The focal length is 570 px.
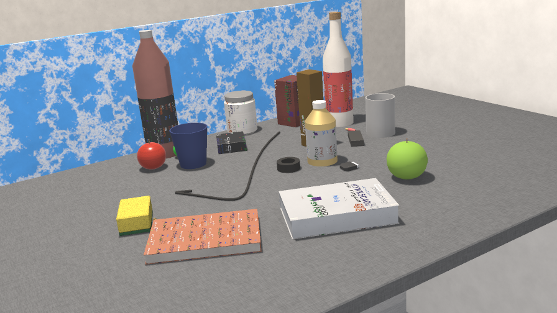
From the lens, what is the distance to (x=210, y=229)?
99.8cm

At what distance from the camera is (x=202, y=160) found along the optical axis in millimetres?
1344

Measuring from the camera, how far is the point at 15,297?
87.6 centimetres

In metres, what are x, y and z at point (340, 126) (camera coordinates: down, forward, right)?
(-0.082, 1.553, 0.169)

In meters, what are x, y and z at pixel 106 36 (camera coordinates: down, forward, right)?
(-0.343, 1.625, -0.490)

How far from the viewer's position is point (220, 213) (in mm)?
1057

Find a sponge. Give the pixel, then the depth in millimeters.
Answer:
[134, 215], 1035 millimeters

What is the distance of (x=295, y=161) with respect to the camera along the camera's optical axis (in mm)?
1279

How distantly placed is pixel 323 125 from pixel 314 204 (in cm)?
28.2

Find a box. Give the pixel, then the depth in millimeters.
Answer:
[231, 142], 1418 millimeters

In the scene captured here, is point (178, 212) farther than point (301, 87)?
No

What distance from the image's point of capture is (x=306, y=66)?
200.9 cm

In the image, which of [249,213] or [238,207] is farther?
[238,207]

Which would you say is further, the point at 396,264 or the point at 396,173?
the point at 396,173

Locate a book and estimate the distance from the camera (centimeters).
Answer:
(337, 208), 99.6 centimeters

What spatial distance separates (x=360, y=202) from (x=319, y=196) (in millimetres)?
81

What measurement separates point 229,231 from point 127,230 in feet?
0.653

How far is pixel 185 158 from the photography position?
132.7 cm

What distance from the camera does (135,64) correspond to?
135.5 centimetres

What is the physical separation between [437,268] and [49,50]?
119.4cm
